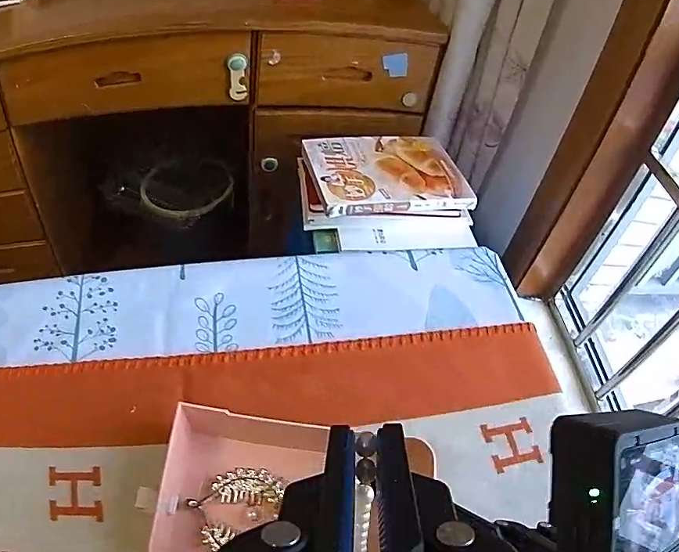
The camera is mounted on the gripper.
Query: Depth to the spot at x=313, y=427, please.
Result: Around 0.309 meters.
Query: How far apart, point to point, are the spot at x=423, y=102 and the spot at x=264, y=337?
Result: About 0.666 meters.
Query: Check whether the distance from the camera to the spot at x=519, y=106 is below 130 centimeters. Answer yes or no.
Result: Yes.
